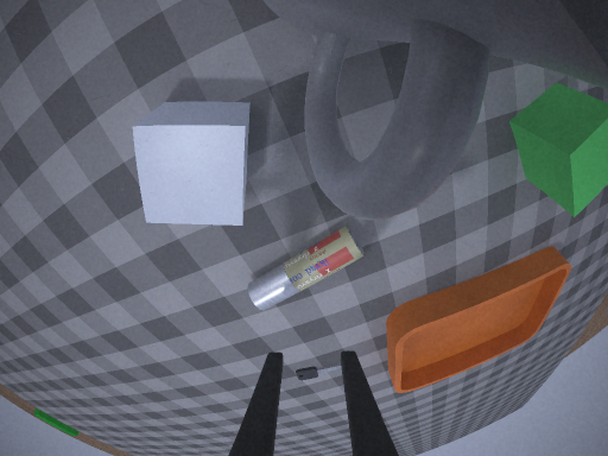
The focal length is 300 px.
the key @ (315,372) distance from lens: 24.5 centimetres
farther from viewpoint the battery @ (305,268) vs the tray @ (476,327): The tray
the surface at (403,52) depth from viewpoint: 11.0 centimetres
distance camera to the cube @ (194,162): 9.1 centimetres
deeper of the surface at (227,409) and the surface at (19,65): The surface at (227,409)
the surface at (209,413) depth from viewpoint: 29.5 centimetres
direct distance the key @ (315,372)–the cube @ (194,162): 21.9 centimetres
